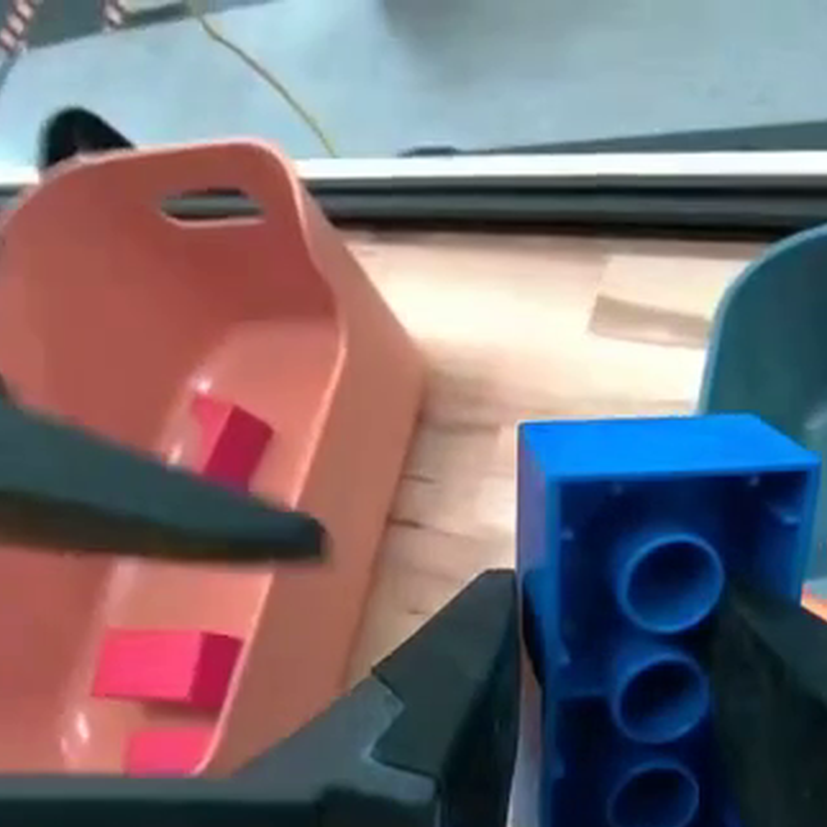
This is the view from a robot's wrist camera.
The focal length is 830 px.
**Holding the camera still, in which sideways direction must the orange bin @ (165, 329) be moved to be centred in the image?**
right

**which way does the orange bin @ (165, 329) move in the image to get to the orange-red block @ (170, 666), up or down?**
down

**Which way, left or right, should the orange bin @ (165, 329) be dragged across the image to reach the blue block @ (664, 500)?**
right

**i need to know: does the orange bin @ (165, 329) go farther from the camera or closer to the camera when it's moved to the blue block @ (664, 500)?**
closer

**Horizontally, is the gripper on the left of the orange-red block @ (170, 666)?**
No

**Is the blue block @ (664, 500) a place that the orange-red block @ (170, 666) reaches by moving closer to the camera or farther from the camera?**
closer

